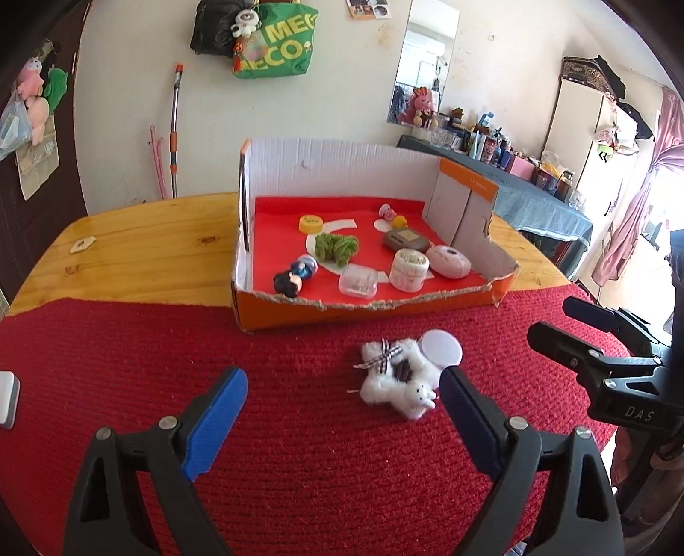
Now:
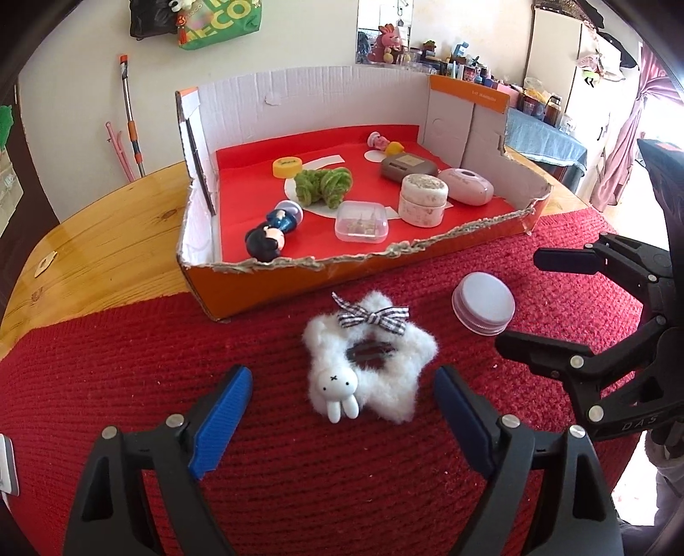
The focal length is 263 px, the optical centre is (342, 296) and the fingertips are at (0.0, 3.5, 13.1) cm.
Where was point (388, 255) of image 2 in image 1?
[368, 308]
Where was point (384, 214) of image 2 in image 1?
[376, 278]
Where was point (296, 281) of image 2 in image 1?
[306, 315]
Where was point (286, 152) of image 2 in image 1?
[311, 210]
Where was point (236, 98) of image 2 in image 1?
[279, 157]
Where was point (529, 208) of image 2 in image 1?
[486, 286]
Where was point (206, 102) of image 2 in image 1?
[255, 155]
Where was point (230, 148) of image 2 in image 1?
[267, 197]
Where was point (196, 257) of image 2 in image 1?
[240, 285]
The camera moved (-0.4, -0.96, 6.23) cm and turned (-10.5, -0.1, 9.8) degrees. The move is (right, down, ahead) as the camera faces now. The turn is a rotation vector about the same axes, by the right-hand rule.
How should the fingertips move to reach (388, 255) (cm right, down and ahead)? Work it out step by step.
Match in image 1: (368, 308)
Lens distortion: small
With the camera's turn undone = (368, 308) rotated by (10.5, 0.1, -9.8) degrees = (366, 255)
Shift in x = 366 - 388 = -22 px
Pixels from centre = 366 - 342 = 24 px
Depth = (focal length * move right - pixels from centre * move ahead) / shift = (263 * (-0.4) - 24 * 6.23) / (-22) = (-105.2 - 149.52) / (-22) = -254.72 / (-22) = 11.6 cm
Right of the camera = (x - centre x) * depth / focal length = (388 - 342) * 11.6 / 263 = 2.0 cm
Down from the camera = (y - centre y) * depth / focal length = (255 - 296) * 11.6 / 263 = -1.8 cm
Offset = (right, down, depth) - fingertips = (2.0, -1.8, 11.6) - (0.0, 3.5, 13.1) = (2.0, -5.3, -1.5) cm
Between the fingers? no
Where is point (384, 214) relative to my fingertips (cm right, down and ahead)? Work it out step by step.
Match in image 1: (376, 278)
Lens distortion: too large to triangulate
Depth: about 16.6 cm
Right of the camera: about 2.7 cm
Down from the camera: about -5.5 cm
Offset = (right, down, depth) - fingertips = (2.7, -5.5, 16.6) - (0.0, 3.5, 13.1) = (2.7, -9.0, 3.5) cm
Between the fingers? no
